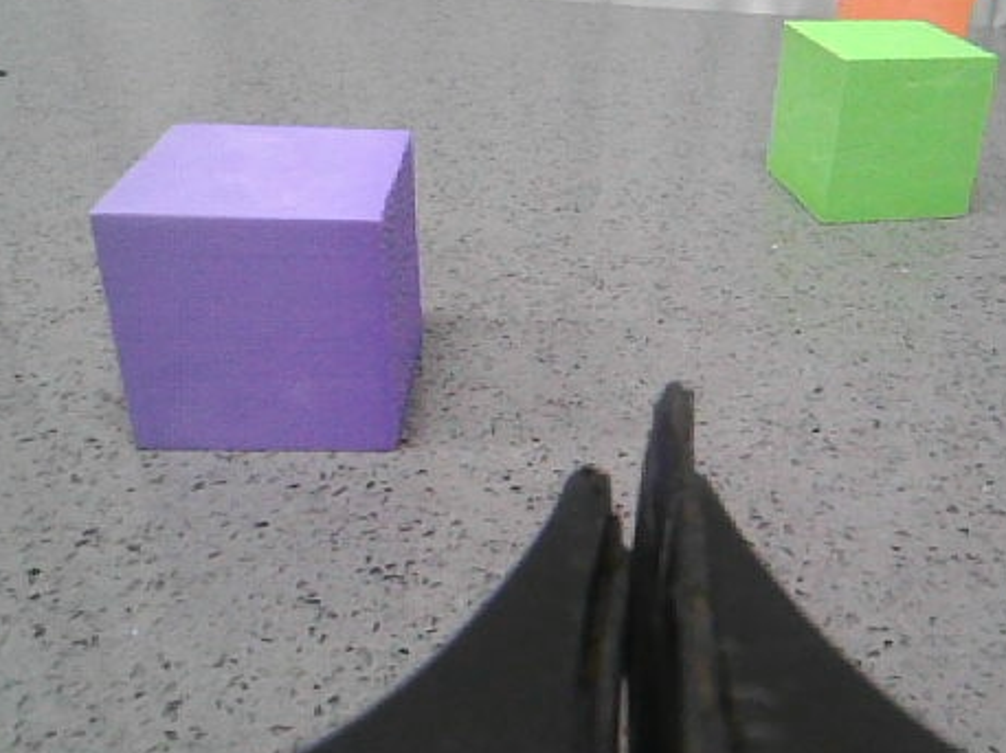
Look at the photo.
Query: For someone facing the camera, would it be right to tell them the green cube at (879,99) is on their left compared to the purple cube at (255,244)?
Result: yes
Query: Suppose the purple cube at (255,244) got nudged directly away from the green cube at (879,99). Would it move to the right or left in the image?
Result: left
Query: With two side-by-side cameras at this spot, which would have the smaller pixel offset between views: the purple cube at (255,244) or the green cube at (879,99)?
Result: the green cube
